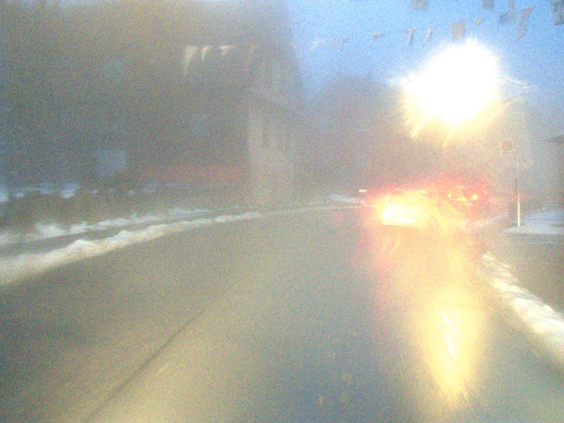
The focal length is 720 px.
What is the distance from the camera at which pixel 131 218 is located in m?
20.2

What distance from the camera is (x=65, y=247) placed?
42.4 feet

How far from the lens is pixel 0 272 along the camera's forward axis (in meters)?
10.1

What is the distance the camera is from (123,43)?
2146 cm

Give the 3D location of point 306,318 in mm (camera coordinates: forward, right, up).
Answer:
(7894, 271, -1104)

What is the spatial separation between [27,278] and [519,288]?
6.95 m

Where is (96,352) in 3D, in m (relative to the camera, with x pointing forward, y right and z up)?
(6.37, -1.58, -1.14)

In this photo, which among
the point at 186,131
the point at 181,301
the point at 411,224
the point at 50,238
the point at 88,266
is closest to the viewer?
the point at 181,301

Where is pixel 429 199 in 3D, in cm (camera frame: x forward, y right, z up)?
(2185, 449, 35)

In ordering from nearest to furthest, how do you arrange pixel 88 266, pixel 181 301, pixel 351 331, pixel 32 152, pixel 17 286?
pixel 351 331 < pixel 181 301 < pixel 17 286 < pixel 88 266 < pixel 32 152

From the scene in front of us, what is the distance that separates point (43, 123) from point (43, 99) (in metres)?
0.73

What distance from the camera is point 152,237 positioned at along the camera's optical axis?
16.2m

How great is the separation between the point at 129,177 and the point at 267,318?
15.5 metres

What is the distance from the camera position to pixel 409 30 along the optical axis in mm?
16556

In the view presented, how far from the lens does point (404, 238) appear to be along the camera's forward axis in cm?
2189

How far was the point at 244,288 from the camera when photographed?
1007cm

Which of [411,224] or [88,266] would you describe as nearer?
[88,266]

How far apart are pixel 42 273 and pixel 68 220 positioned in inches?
239

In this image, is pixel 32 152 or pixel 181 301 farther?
pixel 32 152

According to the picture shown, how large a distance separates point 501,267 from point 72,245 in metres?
7.65

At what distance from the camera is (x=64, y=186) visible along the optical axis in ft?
65.7

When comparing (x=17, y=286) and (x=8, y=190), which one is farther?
(x=8, y=190)

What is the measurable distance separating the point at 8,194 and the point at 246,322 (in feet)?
31.3
